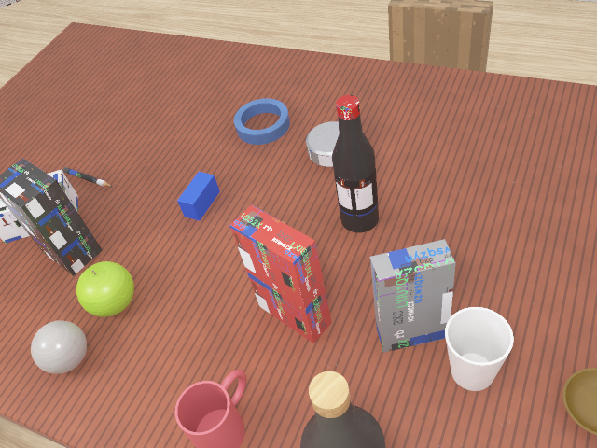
> Compute the depth of the spot at [257, 247] in camera coordinates. (Unit: centimeters) Number only.
70.7
> Looking at this photo, would you say the pen at pixel [86, 177] is nearer to the camera than the mug at pixel [210, 411]? Answer yes or no.
no
> Give me the depth of the spot at [219, 194]. (Unit: centimeters) Number only.
101.8
> Estimate depth: the spot at [367, 167]. (Unit: centimeters) Number only.
82.0
> Okay, the spot at [535, 111] versus the spot at [28, 119]: which one's closer to the camera?
spot at [535, 111]
